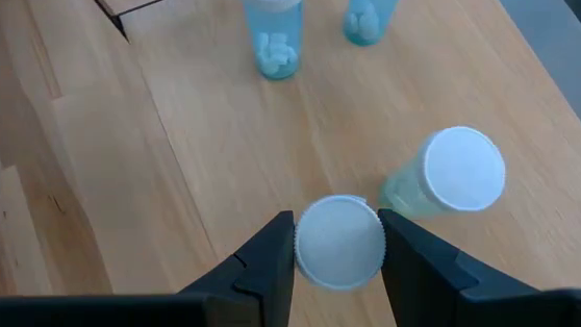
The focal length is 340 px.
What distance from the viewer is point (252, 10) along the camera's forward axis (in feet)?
0.422

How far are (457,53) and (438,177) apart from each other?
0.107m

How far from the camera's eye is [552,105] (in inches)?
6.52

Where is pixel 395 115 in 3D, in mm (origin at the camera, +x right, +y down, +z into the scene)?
(52, -24, 165)

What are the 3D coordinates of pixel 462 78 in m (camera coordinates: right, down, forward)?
(0.089, -0.044, 0.169)

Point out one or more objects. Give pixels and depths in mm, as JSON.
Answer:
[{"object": "white-capped bottle", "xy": [339, 242], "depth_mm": 92}, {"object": "pale green bottle", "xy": [449, 179], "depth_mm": 96}]

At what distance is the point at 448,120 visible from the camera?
0.538ft

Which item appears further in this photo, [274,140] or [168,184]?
[168,184]

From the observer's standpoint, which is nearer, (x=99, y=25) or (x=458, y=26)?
(x=458, y=26)

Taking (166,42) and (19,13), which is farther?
(19,13)

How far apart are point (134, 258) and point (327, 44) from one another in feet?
0.779

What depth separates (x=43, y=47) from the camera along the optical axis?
0.335 metres

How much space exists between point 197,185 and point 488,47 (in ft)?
0.542

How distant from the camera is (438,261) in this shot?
6.8 centimetres

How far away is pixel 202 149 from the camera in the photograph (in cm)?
16.1

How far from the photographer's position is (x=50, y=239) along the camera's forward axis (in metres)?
0.294

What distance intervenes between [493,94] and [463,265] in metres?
0.132

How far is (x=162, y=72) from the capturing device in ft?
0.557
